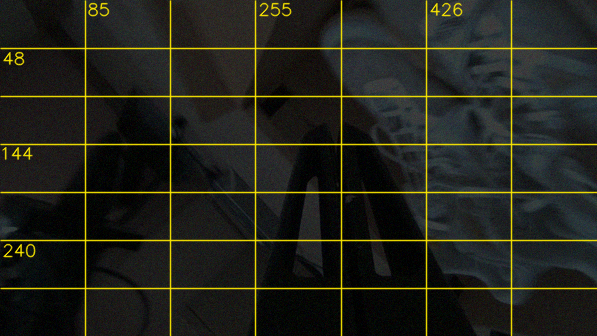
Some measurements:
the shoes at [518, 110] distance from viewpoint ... 27.5 centimeters
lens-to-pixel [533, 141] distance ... 27.0 centimeters
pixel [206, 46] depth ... 40.7 centimeters
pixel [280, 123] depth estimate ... 42.4 centimeters
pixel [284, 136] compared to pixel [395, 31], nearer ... pixel [395, 31]
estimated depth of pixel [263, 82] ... 40.6 centimeters
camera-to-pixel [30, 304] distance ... 35.6 centimeters
